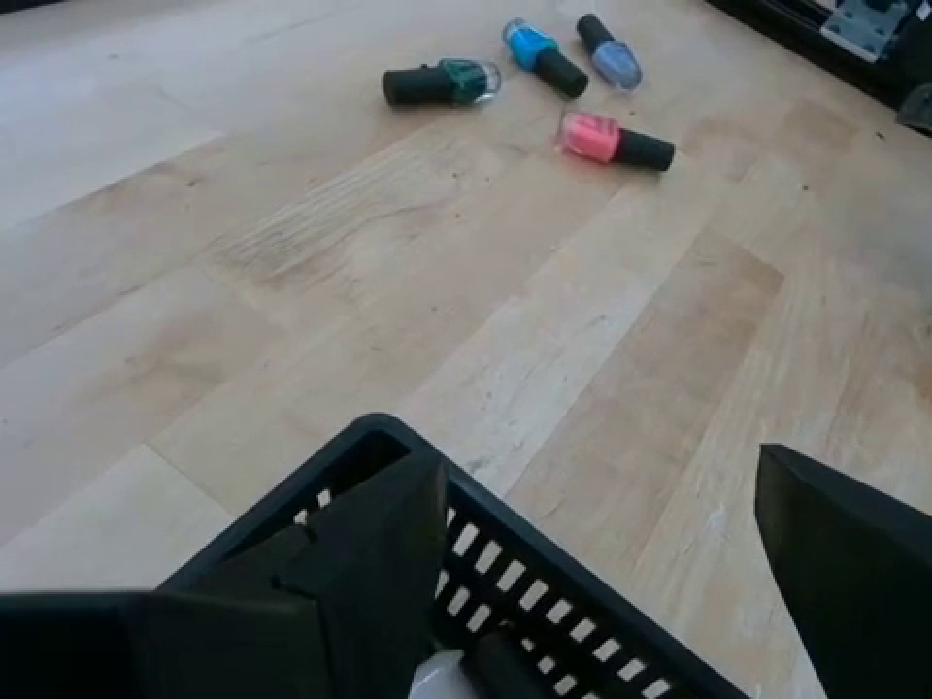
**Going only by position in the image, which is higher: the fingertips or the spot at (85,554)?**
the fingertips

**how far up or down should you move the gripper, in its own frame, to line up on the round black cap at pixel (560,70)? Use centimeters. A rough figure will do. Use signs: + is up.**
9

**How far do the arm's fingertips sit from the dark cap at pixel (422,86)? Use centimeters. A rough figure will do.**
26

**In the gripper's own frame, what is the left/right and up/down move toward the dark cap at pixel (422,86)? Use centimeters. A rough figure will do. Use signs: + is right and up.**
[-7, 7]

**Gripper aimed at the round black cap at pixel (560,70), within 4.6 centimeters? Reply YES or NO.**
NO

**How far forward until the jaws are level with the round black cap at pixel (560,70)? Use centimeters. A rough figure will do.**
29

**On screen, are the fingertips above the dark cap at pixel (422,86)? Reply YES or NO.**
NO

